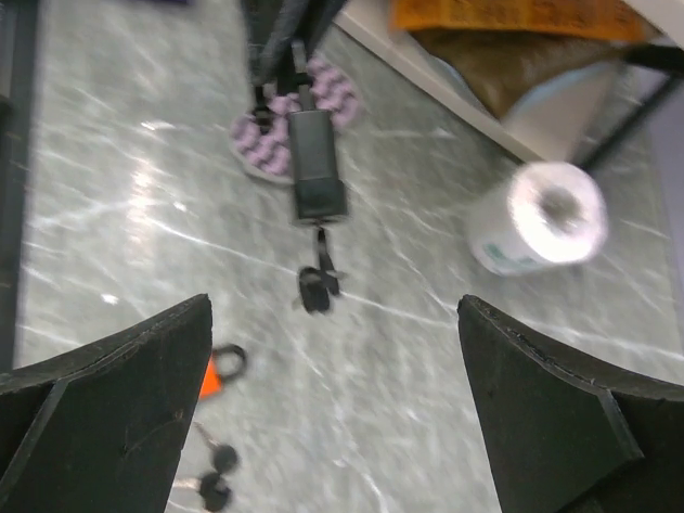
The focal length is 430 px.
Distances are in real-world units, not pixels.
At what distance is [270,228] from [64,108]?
231 millimetres

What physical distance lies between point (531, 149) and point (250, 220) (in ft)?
1.029

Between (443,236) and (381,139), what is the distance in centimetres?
12.8

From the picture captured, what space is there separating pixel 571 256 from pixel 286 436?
0.310 metres

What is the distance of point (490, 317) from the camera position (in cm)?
12.0

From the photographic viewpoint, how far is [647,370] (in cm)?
48.0

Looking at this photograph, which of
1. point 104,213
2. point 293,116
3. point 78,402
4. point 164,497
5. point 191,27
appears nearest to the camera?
point 78,402

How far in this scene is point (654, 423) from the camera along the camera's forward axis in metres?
0.053

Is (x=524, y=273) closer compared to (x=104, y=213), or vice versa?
(x=104, y=213)

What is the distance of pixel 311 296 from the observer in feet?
0.676

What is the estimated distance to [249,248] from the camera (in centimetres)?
42.5

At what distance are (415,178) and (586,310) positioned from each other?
0.249m

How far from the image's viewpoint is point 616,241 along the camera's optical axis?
1.652 ft

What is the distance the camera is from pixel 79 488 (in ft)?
0.261

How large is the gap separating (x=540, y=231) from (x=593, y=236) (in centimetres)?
5.3

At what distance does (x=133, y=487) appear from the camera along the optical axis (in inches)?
3.85

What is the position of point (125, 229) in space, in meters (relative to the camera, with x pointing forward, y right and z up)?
(0.407, -0.206, 0.026)

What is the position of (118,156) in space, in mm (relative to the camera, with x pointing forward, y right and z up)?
(418, -219, 98)

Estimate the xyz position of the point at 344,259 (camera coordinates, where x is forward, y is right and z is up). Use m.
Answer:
(0.440, 0.002, -0.003)

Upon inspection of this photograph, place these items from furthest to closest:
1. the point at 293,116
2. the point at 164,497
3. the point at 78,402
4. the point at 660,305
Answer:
1. the point at 660,305
2. the point at 293,116
3. the point at 164,497
4. the point at 78,402

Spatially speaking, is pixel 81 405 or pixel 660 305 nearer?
pixel 81 405

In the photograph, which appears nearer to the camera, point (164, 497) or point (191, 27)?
point (164, 497)

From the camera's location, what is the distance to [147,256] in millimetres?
406
